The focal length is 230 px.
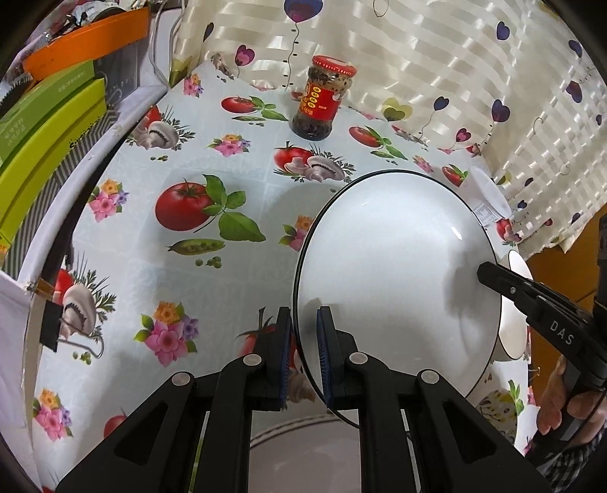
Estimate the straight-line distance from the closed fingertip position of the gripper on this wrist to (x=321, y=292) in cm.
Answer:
1.8

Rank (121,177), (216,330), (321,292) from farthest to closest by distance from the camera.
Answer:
(121,177) → (216,330) → (321,292)

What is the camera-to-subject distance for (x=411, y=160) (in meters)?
0.414

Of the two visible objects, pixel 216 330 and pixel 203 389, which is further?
pixel 216 330

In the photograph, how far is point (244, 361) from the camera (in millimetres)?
75

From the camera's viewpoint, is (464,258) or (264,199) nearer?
(464,258)

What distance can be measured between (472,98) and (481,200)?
29.5 centimetres

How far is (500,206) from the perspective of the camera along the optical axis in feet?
0.932

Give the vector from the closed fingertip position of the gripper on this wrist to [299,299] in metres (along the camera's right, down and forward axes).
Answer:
(-0.001, -0.011, -0.009)

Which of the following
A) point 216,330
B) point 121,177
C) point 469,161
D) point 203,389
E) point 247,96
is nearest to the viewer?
point 203,389

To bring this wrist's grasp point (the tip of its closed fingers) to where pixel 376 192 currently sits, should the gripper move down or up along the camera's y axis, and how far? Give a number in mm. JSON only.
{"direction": "up", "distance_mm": 75}

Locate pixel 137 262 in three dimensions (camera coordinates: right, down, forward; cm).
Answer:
(-16.0, 0.8, 18.6)

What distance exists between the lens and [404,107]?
413 millimetres

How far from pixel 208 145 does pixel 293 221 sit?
6.70 inches

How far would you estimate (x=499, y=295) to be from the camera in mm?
142

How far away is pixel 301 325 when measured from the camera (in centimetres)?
11.9

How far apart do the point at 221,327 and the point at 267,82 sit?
0.481 metres

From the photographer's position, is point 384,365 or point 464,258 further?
point 464,258

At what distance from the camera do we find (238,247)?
0.733 feet

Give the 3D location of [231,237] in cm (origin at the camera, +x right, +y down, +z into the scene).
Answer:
(-7.0, -1.7, 22.7)

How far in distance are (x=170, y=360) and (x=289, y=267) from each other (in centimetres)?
14.2

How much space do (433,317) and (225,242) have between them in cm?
20.0

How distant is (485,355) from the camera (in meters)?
0.132

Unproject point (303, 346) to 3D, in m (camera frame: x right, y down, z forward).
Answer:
(0.001, 0.048, 0.116)

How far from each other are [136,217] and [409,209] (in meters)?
0.262

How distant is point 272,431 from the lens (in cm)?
13.5

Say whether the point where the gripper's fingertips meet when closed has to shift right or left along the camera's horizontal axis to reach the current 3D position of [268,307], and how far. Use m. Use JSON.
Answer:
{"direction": "left", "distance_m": 0.030}
